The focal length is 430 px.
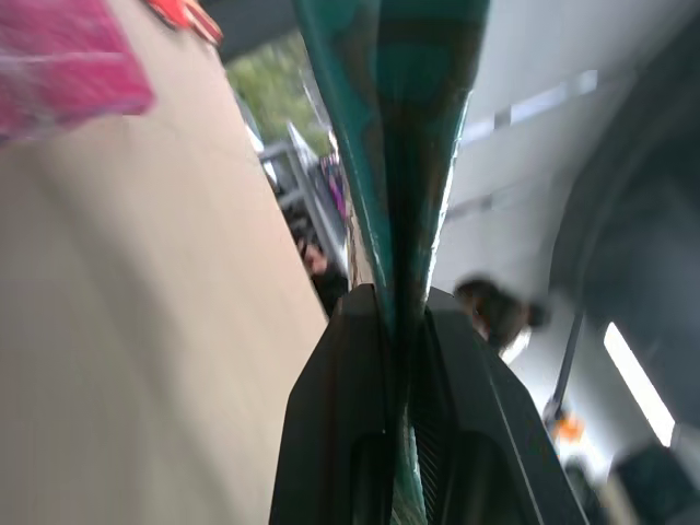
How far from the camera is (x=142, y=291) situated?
9.03 inches

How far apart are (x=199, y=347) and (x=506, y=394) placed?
0.753 feet

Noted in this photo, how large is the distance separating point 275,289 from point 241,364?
151 mm

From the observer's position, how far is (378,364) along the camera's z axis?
0.214ft

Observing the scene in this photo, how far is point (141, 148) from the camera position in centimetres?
29.0

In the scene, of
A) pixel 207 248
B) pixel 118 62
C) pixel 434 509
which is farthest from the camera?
pixel 207 248

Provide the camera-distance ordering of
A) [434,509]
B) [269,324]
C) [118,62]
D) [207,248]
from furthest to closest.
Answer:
1. [269,324]
2. [207,248]
3. [118,62]
4. [434,509]

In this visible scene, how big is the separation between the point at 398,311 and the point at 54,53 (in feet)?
0.69

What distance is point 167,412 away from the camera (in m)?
0.21

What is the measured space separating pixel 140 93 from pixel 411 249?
10.18 inches

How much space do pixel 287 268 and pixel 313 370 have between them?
18.50 inches

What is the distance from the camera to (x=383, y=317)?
0.07m

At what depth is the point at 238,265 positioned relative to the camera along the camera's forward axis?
1.246 ft

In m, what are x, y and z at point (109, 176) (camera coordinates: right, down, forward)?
(-0.136, -0.050, 0.242)

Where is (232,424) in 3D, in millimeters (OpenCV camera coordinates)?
(-71, 98, 260)

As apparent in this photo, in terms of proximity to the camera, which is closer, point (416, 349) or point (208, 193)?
point (416, 349)

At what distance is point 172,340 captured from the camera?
0.774 ft

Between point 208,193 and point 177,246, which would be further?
point 208,193

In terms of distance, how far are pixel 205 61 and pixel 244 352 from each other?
41.9 cm

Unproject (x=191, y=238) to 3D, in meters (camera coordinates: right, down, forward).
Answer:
(-0.114, -0.018, 0.310)

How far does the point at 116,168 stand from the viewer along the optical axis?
0.823 feet

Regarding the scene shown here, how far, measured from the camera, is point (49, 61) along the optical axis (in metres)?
0.18

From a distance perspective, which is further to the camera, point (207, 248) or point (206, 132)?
point (206, 132)
